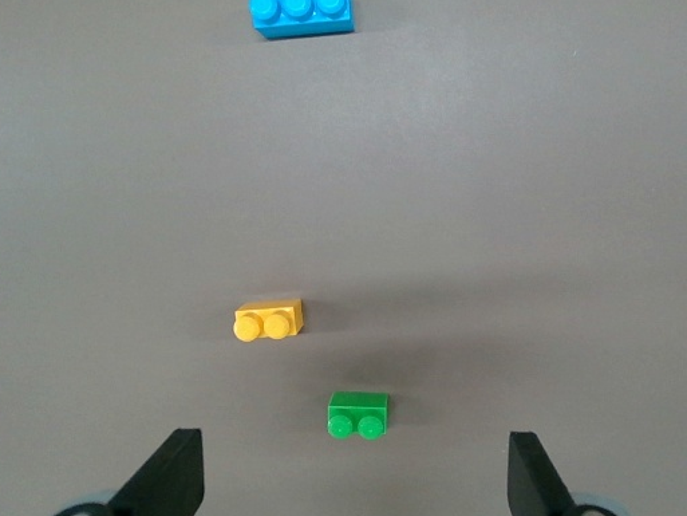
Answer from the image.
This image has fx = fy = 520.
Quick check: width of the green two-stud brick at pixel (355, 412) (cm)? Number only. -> 6
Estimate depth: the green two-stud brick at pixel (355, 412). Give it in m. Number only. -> 0.55
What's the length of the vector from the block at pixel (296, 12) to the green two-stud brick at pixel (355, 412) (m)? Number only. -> 0.40
